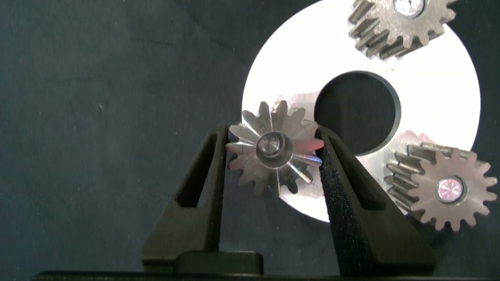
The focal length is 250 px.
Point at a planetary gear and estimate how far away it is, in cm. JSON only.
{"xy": [438, 180], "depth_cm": 12.7}
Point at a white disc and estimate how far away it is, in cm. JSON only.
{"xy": [308, 54], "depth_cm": 15.2}
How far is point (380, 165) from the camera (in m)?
0.152
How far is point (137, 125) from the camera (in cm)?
16.9
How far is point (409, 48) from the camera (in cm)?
12.1
